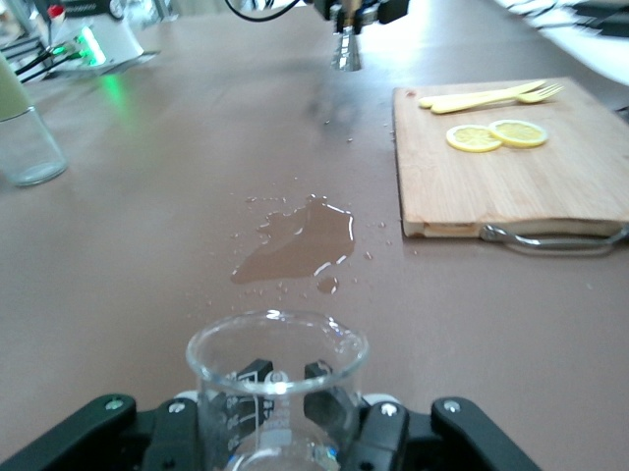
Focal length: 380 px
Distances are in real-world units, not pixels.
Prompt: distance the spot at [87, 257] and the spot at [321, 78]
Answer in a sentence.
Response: Taking depth into account, the spot at [87, 257] and the spot at [321, 78] are 518 mm apart.

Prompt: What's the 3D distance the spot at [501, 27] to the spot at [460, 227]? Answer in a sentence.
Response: The spot at [501, 27] and the spot at [460, 227] are 760 mm apart.

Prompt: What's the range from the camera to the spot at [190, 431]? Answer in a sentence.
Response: Looking through the camera, the spot at [190, 431] is about 98 mm away.

